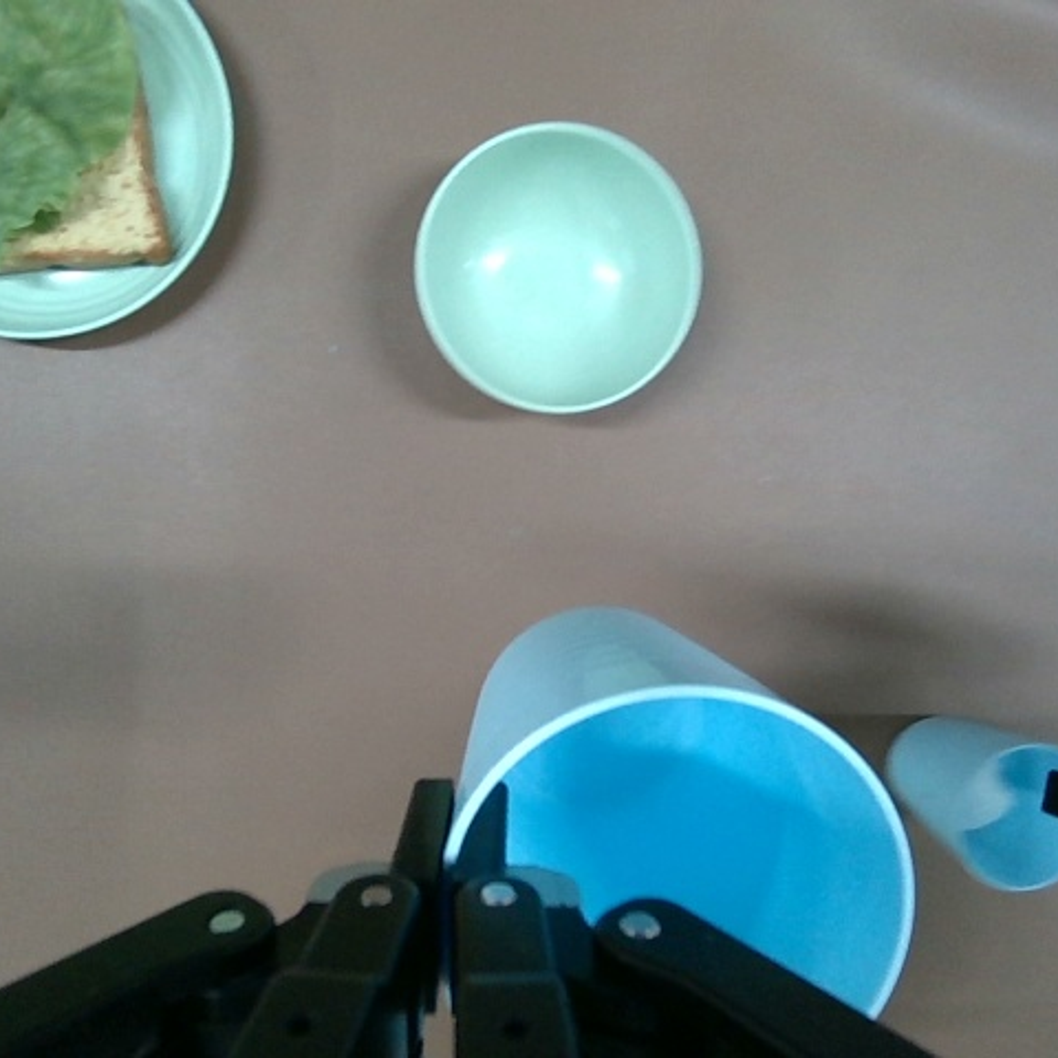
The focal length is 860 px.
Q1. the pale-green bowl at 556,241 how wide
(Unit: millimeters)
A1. 136 mm

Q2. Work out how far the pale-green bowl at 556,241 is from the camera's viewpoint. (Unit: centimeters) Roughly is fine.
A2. 44 cm

